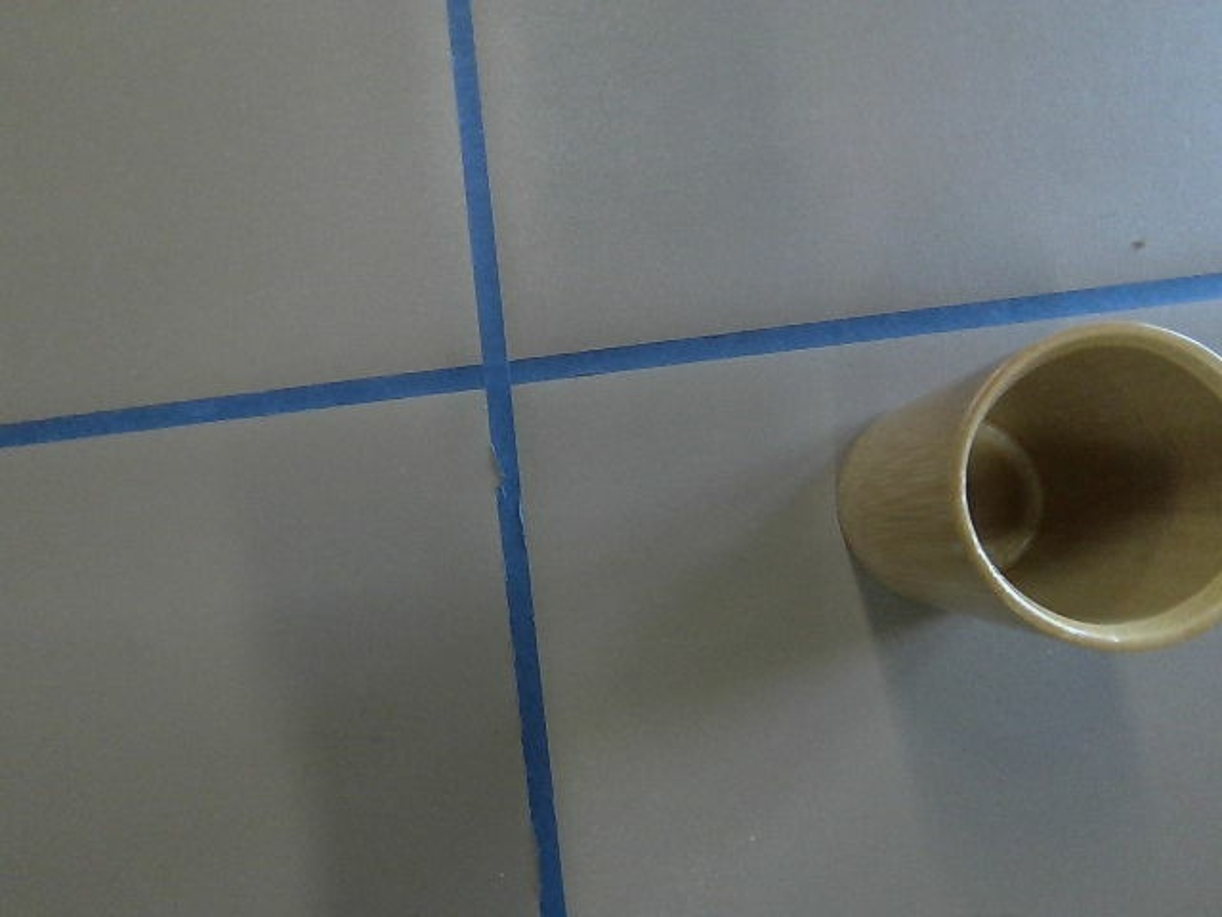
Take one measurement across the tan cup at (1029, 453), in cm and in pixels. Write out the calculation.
Actual size: about 7.1 cm
Opposite edges: (1029, 346), (1029, 627)
Apparent size = 627 - 346 = 281 px
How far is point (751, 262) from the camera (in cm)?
35.9
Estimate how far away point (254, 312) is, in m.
0.363
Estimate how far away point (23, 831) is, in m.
0.352
